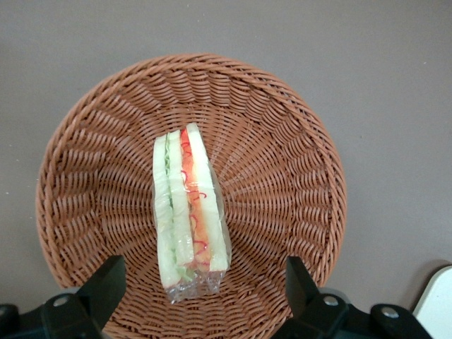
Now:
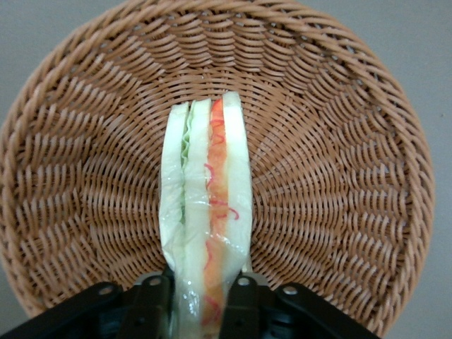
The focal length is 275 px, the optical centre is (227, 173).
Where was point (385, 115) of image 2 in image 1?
[310, 137]
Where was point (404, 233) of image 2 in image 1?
[329, 218]
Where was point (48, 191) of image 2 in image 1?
[74, 191]
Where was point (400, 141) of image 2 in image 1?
[321, 154]
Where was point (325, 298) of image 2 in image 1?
[280, 272]
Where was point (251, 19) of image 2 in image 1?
[220, 74]
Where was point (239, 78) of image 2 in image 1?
[214, 110]
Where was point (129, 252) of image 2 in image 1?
[132, 239]
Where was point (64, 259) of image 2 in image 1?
[83, 243]
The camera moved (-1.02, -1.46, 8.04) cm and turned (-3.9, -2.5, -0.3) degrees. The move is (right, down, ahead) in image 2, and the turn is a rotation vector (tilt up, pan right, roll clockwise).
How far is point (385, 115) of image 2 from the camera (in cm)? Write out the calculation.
Match in image 1: (310, 137)
Lens distortion: small
With the camera's turn undone = (310, 137) rotated by (3.9, 2.5, 0.3) degrees = (325, 118)
Disparity in x = 325 - 385 = -60 px
Pixels from centre = 325 - 227 = 98 px
Depth = (focal length * move right - pixels from centre * move ahead) / disparity = (275 * (-1.02) - 98 * 8.04) / (-60) = (-280.5 - 787.92) / (-60) = -1068.42 / (-60) = 17.8 cm
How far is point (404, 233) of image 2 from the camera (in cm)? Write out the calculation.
Match in image 1: (329, 218)
Lens distortion: small
With the camera's turn undone = (329, 218) rotated by (3.9, 2.5, 0.3) degrees = (342, 200)
Disparity in x = 342 - 404 = -62 px
Pixels from centre = 342 - 227 = 115 px
Depth = (focal length * move right - pixels from centre * move ahead) / disparity = (275 * (-1.02) - 115 * 8.04) / (-62) = (-280.5 - 924.6) / (-62) = -1205.1 / (-62) = 19.4 cm
